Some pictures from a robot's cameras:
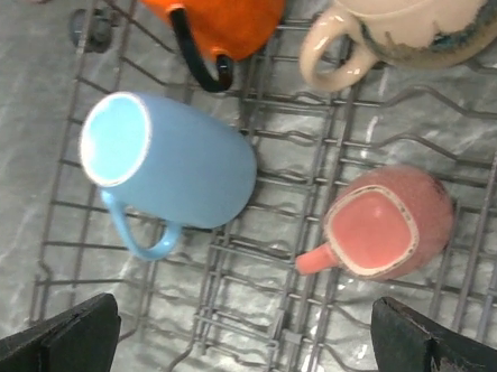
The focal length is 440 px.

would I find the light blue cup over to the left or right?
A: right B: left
B
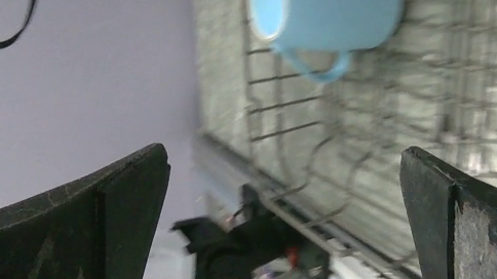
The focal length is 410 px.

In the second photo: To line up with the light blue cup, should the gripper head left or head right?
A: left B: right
B
